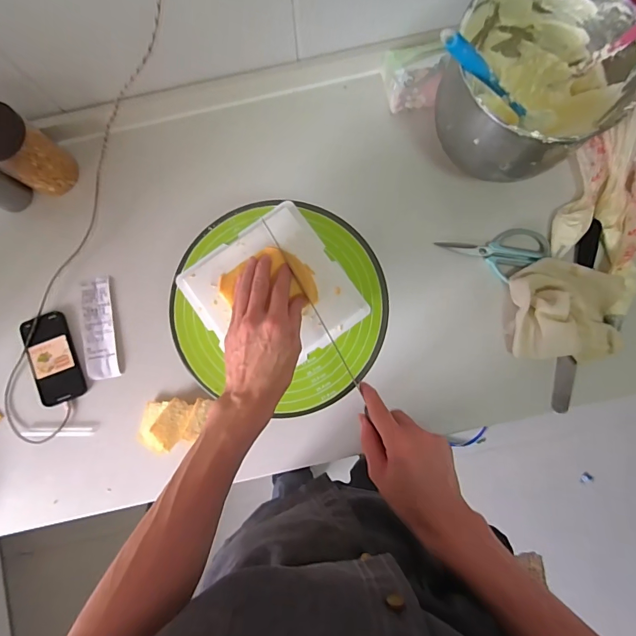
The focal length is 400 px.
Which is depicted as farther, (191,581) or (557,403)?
(557,403)

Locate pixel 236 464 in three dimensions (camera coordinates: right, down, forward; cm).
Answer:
(-8.0, 14.3, 38.7)

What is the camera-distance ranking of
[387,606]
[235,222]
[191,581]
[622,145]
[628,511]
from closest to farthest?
[387,606]
[191,581]
[235,222]
[622,145]
[628,511]

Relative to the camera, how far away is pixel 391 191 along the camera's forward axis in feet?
2.306

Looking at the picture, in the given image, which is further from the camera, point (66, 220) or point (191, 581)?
point (66, 220)

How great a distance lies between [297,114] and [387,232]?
263mm

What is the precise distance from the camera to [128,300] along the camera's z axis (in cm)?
66.4

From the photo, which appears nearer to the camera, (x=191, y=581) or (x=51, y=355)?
(x=191, y=581)

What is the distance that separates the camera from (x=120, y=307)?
0.666 meters

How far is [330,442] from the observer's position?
0.662 metres

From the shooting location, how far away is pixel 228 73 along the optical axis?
2.236 feet

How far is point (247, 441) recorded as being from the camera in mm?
398

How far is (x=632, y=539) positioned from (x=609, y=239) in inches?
52.18

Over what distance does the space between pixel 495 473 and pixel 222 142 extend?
4.827ft

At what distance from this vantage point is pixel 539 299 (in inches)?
24.21

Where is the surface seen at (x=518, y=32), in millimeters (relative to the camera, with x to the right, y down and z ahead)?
(294, -419, 585)

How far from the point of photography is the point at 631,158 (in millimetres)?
620

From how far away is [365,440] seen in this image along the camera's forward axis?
424 mm

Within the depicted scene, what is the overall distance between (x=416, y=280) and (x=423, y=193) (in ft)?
0.499

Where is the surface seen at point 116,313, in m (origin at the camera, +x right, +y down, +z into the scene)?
(-0.339, -0.007, 0.667)

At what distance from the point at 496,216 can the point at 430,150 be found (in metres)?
0.160

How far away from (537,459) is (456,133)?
4.364 feet

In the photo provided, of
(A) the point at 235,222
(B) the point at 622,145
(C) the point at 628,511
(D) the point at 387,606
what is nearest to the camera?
(D) the point at 387,606
